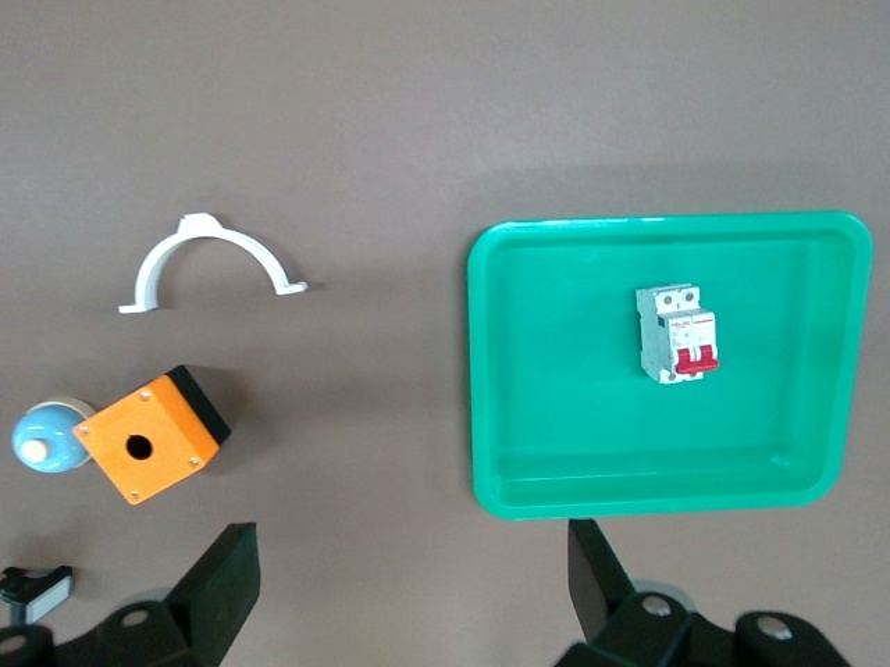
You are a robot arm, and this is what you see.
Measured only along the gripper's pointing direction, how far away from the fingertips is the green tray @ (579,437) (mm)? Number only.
322
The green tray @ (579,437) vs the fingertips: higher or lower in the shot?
higher
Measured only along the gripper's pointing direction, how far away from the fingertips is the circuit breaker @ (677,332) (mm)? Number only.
248
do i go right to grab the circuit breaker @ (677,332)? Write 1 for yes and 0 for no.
1
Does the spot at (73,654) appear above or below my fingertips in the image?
below
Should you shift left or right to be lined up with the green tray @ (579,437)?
right
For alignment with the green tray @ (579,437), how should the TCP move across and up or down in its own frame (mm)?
134 to the right, 71 down
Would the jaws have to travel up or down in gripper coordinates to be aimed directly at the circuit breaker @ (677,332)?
up
